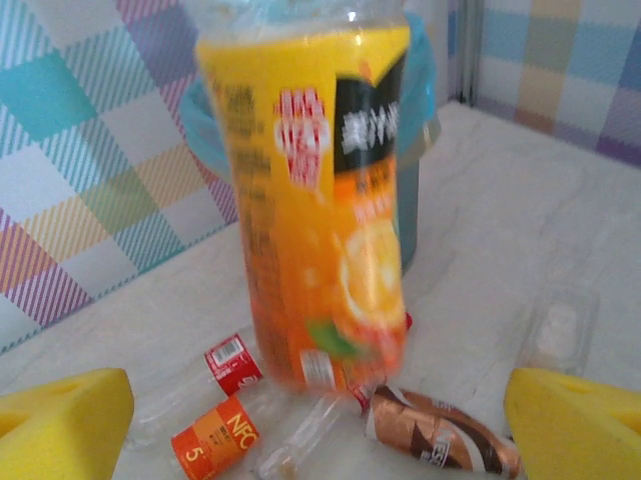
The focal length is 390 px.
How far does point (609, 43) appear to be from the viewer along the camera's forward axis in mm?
613

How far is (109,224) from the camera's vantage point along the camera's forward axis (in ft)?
2.053

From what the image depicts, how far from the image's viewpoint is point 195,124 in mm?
384

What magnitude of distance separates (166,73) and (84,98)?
0.114 metres

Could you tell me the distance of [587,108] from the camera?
68.9 cm

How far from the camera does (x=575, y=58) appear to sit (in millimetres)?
665

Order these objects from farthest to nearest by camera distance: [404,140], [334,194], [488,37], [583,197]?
[488,37] > [583,197] > [404,140] > [334,194]

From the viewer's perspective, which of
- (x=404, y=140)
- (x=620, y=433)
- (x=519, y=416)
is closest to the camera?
(x=620, y=433)

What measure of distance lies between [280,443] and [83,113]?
1.600 feet

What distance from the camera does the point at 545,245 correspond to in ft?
1.754

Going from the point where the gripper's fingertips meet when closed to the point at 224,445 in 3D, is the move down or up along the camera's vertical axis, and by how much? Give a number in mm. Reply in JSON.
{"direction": "down", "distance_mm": 168}

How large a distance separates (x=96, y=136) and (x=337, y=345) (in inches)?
21.77

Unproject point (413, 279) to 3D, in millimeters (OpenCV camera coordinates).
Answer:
(136, 53, 543)

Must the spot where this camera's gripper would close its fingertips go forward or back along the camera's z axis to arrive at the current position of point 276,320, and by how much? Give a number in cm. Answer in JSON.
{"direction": "forward", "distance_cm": 5.0}

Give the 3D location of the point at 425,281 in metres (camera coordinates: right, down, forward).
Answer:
(0.150, 0.055, 0.536)

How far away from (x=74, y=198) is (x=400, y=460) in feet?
1.829

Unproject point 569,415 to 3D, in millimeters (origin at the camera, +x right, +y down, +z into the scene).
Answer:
(47, 32, 71)

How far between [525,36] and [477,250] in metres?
0.454

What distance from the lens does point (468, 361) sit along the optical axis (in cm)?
44.6

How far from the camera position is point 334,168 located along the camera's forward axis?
118mm

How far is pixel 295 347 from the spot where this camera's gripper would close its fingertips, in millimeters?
50

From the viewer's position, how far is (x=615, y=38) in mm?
602

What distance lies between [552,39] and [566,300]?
0.486 meters

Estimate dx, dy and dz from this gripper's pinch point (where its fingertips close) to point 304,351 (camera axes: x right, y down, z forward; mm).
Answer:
(-4, 4, 48)

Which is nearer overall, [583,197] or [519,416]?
[519,416]

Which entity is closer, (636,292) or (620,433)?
(620,433)

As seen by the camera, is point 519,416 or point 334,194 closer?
point 519,416
